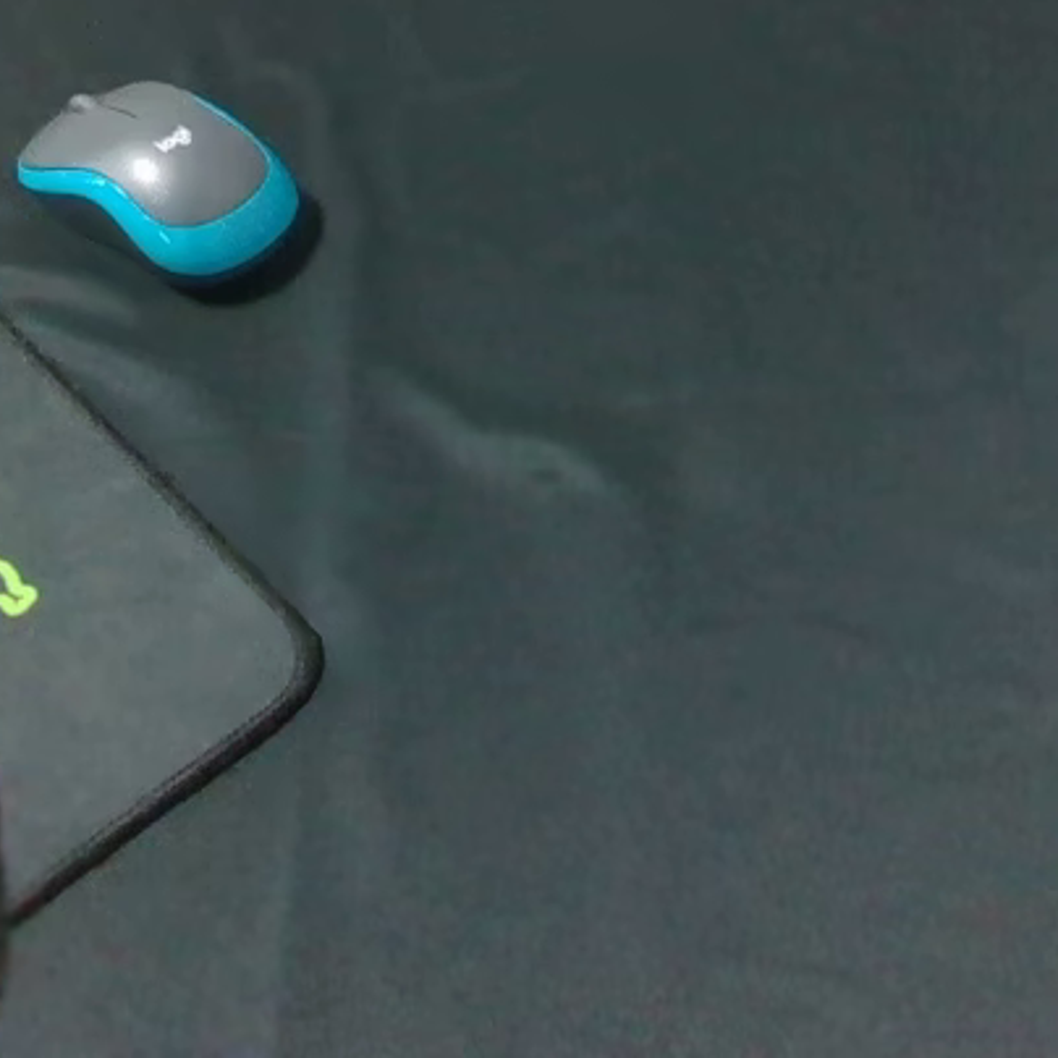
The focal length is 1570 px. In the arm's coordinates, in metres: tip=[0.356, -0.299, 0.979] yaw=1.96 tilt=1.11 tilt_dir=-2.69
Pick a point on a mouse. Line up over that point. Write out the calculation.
Mouse: at (161, 184)
Where the gripper would land: below the picture
Gap right in the picture ≈ -0.137 m
Gap up in the picture ≈ 0.305 m
Picture right, in the arm's axes = (cos(yaw), sin(yaw)) = (cos(1.96), sin(1.96)) = (-0.379, 0.925)
Picture up, in the arm's axes = (-sin(yaw), cos(yaw)) = (-0.925, -0.379)
Move = gap right · picture right + gap up · picture up = -0.137 · (-0.379, 0.925) + 0.305 · (-0.925, -0.379) = (-0.230, -0.242) m
New position = tip + move = (0.356, -0.299) + (-0.230, -0.242) = (0.126, -0.541) m
Length of the move = √((-0.230)² + (-0.242)²) = 0.334 m
Lined up to begin with (within 0.02 m)? 0.334 ≥ 0.02, so no
